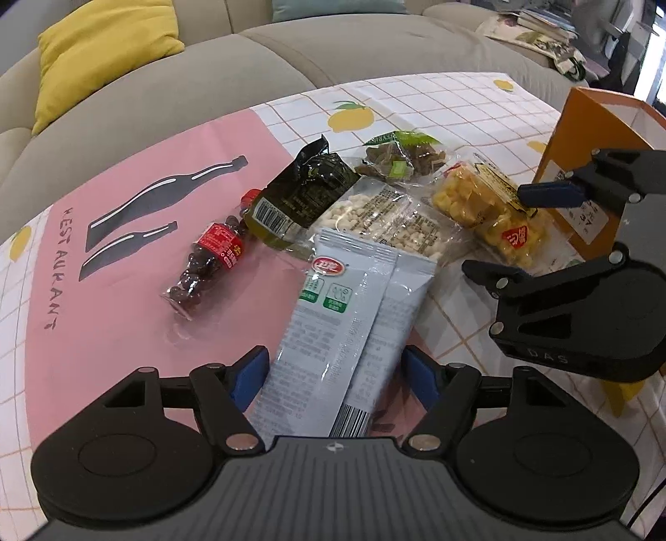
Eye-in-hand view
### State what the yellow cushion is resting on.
The yellow cushion is on the beige sofa.

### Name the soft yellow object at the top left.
A cushion

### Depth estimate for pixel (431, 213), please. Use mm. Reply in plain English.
The distance from the camera to pixel (431, 213) is 191 mm.

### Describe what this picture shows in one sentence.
A black robot gripper is positioned around snack packets piled on a pink mat on a table, with another gripper at the right and a beige sofa behind.

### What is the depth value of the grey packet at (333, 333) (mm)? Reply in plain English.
The grey packet at (333, 333) lies at roughly 147 mm from the camera.

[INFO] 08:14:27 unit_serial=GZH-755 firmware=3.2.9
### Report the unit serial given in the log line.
The unit serial is GZH-755.

